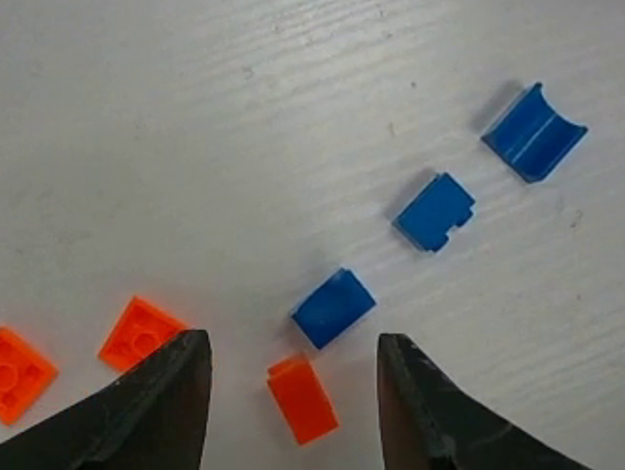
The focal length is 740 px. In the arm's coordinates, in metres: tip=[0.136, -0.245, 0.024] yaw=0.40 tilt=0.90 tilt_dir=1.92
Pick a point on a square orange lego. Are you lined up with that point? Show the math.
Square orange lego: at (6, 376)
Spot straight below the gripper: (301, 343)
Offset right in the picture ≈ -0.066 m
Offset up in the picture ≈ -0.007 m
Picture right, in the arm's axes = (cos(yaw), sin(yaw)) = (cos(0.40), sin(0.40)) = (0.921, 0.389)
Picture up, in the arm's axes = (-sin(yaw), cos(yaw)) = (-0.389, 0.921)
Move = offset right × picture right + offset up × picture up = -0.066 × (0.921, 0.389) + (-0.007) × (-0.389, 0.921) = (-0.058, -0.032) m
Target = tip + move = (0.136, -0.245) + (-0.058, -0.032) = (0.078, -0.277) m
Distance to move = √((-0.058)² + (-0.032)²) = 0.066 m
Lined up (within 0.02 m)? 0.066 ≥ 0.02, so no
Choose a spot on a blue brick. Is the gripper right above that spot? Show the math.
Blue brick: at (444, 205)
Spot straight below the gripper: (301, 343)
Offset right in the picture ≈ 0.031 m
Offset up in the picture ≈ 0.030 m
Picture right, in the arm's axes = (cos(yaw), sin(yaw)) = (cos(0.40), sin(0.40)) = (0.921, 0.389)
Picture up, in the arm's axes = (-sin(yaw), cos(yaw)) = (-0.389, 0.921)
Move = offset right × picture right + offset up × picture up = 0.031 × (0.921, 0.389) + 0.030 × (-0.389, 0.921) = (0.017, 0.040) m
Target = tip + move = (0.136, -0.245) + (0.017, 0.040) = (0.153, -0.205) m
Distance to move = √(0.017² + 0.040²) = 0.043 m
Lined up (within 0.02 m)? 0.043 ≥ 0.02, so no
